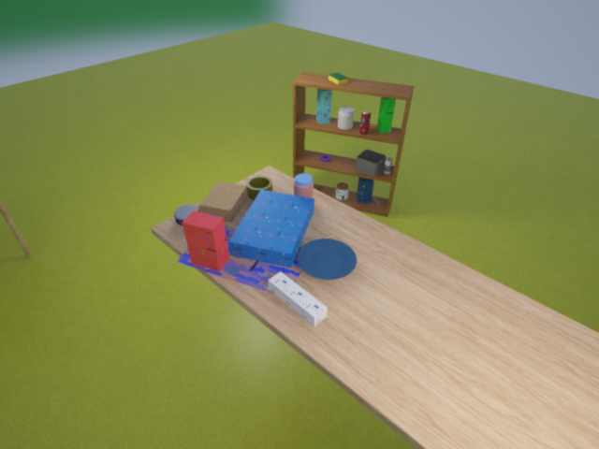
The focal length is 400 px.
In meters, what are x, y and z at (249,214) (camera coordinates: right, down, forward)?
(-0.164, -0.032, 1.307)

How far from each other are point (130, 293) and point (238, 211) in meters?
1.026

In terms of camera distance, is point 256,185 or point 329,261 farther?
point 256,185

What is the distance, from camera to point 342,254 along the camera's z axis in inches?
48.67

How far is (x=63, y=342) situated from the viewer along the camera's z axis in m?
1.844

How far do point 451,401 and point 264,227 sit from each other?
69.7 cm

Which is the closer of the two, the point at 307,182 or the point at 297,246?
the point at 297,246

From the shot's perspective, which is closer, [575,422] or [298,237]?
[575,422]

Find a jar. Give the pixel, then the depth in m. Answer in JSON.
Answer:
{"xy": [303, 185], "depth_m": 1.375}

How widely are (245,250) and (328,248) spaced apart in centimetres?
25.8

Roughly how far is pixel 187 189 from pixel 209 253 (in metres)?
1.783

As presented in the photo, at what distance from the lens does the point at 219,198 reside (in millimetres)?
1386

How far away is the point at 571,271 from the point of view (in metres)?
2.217

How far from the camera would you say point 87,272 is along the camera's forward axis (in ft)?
7.184

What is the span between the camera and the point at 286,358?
178.7 cm

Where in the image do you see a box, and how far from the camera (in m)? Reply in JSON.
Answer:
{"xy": [206, 240], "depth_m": 1.120}

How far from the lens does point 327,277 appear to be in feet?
3.778

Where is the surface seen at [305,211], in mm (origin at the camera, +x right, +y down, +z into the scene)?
(20, -42, 1321)

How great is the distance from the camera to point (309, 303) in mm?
1047
